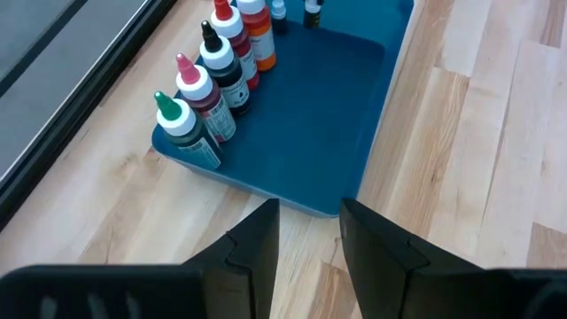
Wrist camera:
**Question:** How far is it from the fingertips to the teal tray at (x=309, y=124)? A rough figure will do.
**Answer:** 225 mm.

